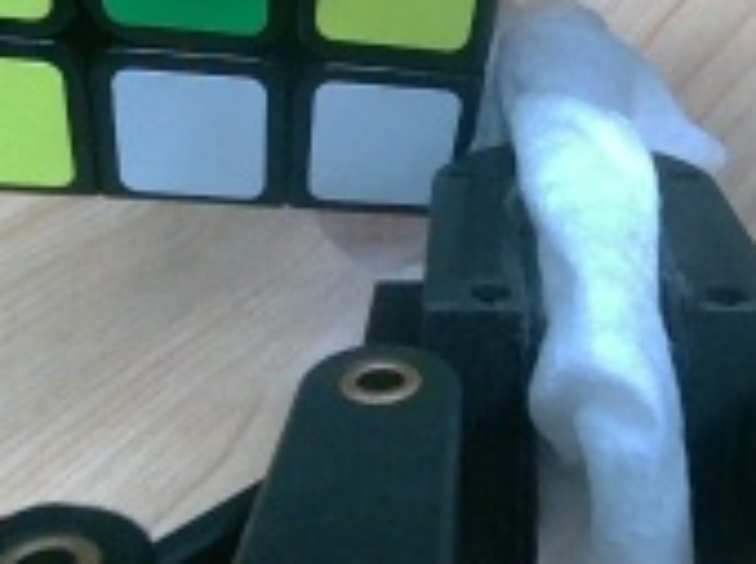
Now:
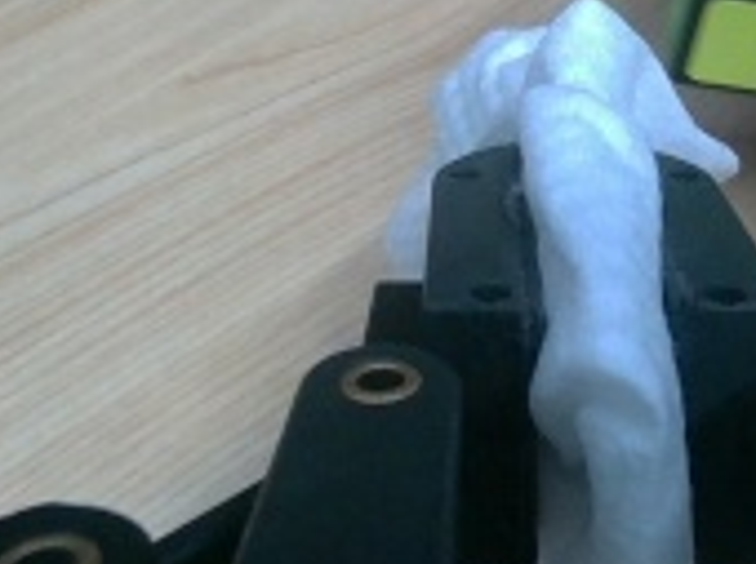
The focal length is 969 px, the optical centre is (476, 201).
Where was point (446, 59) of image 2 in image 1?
hidden
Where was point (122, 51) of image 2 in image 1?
out of view
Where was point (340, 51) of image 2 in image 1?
out of view
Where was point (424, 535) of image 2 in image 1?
on the gripper
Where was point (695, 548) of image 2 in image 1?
on the gripper
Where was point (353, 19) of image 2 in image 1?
out of view
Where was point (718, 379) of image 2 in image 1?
on the gripper
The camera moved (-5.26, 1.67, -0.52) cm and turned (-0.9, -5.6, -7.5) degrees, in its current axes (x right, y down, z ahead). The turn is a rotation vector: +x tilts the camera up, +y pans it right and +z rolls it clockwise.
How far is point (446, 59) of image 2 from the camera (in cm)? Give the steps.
Match in image 1: hidden, so can't triangulate
Depth by eye ≈ 21.0 cm
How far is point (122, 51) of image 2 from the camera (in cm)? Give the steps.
Match in image 1: out of view, so can't triangulate
Depth by eye ≈ 21.2 cm
